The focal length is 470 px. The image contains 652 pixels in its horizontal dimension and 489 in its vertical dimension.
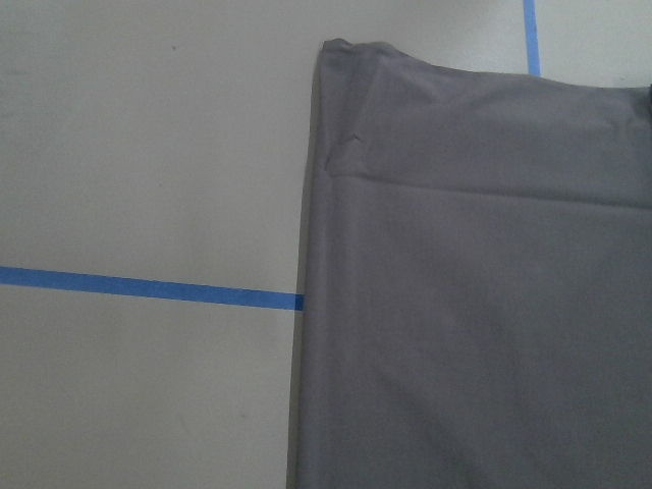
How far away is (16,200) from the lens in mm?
283

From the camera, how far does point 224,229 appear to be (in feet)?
0.98

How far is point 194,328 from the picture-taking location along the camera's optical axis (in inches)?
10.98

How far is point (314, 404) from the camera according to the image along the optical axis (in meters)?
0.28

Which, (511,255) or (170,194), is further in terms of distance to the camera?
(511,255)

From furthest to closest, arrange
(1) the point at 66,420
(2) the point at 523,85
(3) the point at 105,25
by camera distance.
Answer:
1. (2) the point at 523,85
2. (3) the point at 105,25
3. (1) the point at 66,420

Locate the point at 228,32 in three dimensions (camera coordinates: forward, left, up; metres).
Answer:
(0.337, 0.070, 0.153)

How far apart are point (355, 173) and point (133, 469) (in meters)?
0.22

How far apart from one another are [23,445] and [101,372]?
0.169ft

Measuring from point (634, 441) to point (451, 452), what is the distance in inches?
4.85

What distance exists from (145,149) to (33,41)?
0.11 m

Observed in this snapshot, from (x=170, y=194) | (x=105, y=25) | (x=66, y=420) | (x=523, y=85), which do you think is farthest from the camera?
(x=523, y=85)

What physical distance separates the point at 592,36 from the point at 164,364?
1.363 feet

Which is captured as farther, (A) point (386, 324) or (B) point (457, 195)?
(B) point (457, 195)

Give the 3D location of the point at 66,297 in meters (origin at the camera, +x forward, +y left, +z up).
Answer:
(0.272, 0.149, -0.029)

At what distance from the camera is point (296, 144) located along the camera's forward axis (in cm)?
32.2

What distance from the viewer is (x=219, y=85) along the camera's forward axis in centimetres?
32.4

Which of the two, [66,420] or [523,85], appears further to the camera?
[523,85]

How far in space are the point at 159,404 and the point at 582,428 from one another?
0.26m

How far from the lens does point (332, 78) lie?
13.37 inches

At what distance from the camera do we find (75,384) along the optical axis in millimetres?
261

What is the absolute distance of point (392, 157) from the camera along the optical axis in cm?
33.0

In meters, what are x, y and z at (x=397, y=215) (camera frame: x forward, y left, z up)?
(0.318, -0.048, 0.021)
